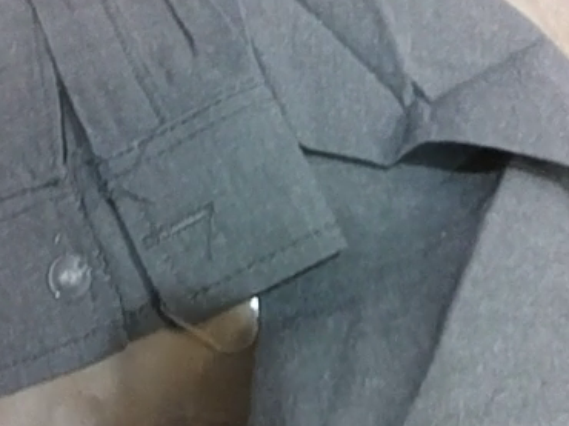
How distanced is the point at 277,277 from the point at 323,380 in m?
0.03

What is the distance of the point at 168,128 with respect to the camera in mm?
142

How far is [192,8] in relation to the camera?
0.499 ft

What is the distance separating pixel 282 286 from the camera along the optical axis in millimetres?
135

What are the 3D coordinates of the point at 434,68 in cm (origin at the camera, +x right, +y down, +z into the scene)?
(4.7, -4.6, 15.6)

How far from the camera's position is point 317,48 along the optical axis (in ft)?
0.50

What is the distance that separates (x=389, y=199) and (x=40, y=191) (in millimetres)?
97

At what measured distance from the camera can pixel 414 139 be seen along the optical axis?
14.1cm

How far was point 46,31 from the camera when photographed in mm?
146

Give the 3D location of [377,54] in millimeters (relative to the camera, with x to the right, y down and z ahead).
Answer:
(28, -49, 155)

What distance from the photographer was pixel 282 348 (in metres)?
0.12

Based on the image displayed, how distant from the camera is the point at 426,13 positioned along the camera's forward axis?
161 mm

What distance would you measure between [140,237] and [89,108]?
0.135ft

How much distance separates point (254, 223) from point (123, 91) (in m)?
0.06

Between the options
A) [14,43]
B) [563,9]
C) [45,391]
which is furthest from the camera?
[563,9]

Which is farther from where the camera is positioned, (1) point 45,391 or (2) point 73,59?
(2) point 73,59

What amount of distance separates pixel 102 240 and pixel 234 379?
5.1 centimetres

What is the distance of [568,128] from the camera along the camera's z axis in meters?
0.14

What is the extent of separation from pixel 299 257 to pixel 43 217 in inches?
2.77

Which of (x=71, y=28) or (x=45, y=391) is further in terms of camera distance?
(x=71, y=28)

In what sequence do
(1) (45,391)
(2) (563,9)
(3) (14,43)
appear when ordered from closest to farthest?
(1) (45,391) < (3) (14,43) < (2) (563,9)

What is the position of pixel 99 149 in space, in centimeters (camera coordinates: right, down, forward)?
(-5.1, -1.8, 13.9)
